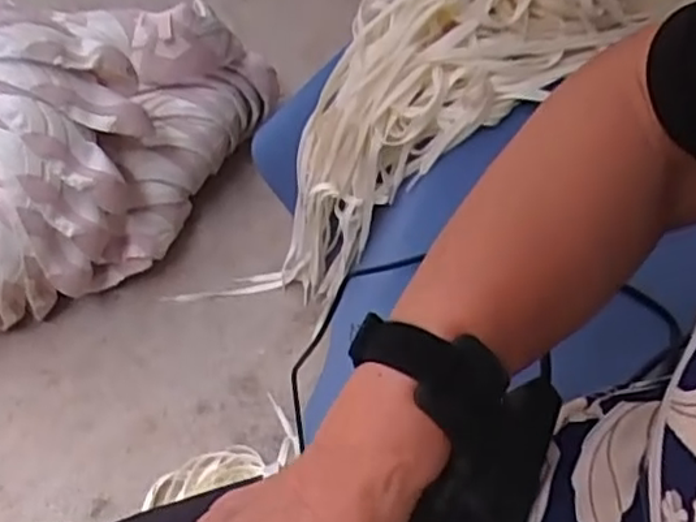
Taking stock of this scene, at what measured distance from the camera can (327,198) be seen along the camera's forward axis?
0.78 m

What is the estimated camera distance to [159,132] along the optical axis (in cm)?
91.0

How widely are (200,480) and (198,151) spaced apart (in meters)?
0.39

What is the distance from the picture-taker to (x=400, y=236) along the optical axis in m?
0.67

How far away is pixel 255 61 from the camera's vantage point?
1035 mm

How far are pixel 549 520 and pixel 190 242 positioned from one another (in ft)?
2.39

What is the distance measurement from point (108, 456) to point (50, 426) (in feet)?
0.25

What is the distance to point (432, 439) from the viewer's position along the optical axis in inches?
11.86

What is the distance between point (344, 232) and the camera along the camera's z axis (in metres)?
0.80

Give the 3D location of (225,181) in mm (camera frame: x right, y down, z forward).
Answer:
(-168, -107, 1058)

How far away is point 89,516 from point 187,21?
0.57 metres

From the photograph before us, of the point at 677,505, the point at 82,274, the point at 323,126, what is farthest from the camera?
the point at 82,274

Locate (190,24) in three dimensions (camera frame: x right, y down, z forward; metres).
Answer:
(-0.189, -0.280, 0.933)

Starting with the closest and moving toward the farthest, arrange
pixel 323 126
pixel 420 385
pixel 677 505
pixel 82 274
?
pixel 677 505, pixel 420 385, pixel 323 126, pixel 82 274

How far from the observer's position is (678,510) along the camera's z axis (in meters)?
0.24

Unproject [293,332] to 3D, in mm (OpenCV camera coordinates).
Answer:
(-67, 85, 923)

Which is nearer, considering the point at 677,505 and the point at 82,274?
the point at 677,505

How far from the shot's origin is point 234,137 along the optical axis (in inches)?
39.83

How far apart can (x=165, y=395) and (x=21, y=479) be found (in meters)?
0.17

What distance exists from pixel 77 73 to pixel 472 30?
42.3 centimetres

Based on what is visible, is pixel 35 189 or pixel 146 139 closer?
pixel 35 189

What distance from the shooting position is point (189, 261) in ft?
3.18

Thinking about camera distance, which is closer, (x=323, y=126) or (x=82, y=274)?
(x=323, y=126)
